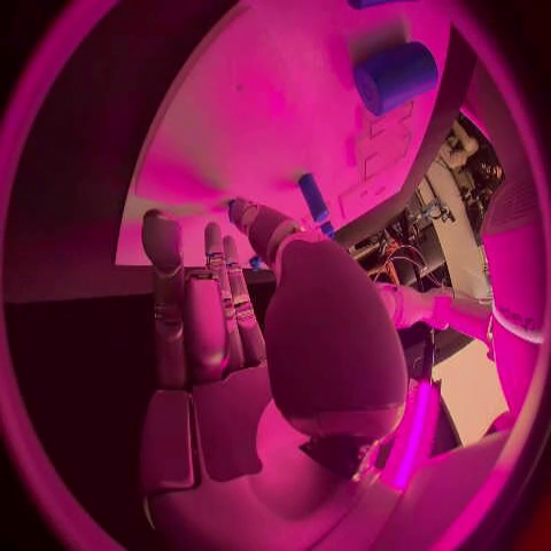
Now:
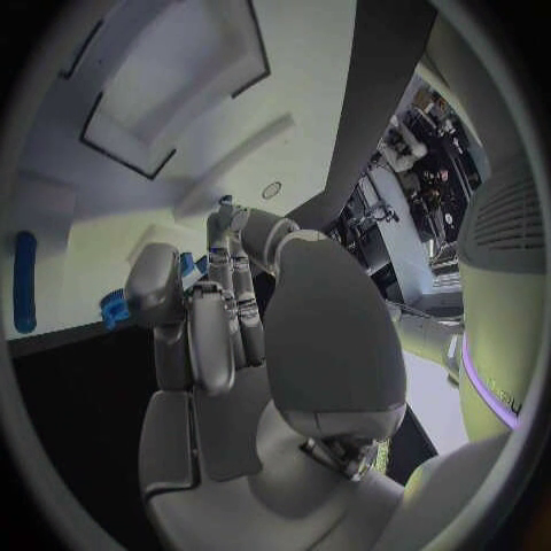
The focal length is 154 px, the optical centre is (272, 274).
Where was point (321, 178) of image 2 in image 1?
[400, 184]
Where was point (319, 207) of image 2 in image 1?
[393, 203]
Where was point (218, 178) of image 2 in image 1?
[368, 183]
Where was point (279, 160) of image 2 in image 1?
[388, 176]
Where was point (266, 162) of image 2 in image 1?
[384, 177]
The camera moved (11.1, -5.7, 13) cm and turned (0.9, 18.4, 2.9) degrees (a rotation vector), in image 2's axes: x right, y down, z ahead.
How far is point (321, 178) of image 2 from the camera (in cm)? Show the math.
In image 1: (400, 184)
Lens distortion: too large to triangulate
Estimated depth ≈ 19.8 cm
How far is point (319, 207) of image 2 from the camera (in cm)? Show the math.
In image 1: (393, 203)
Lens distortion: too large to triangulate
Estimated depth ≈ 31.7 cm
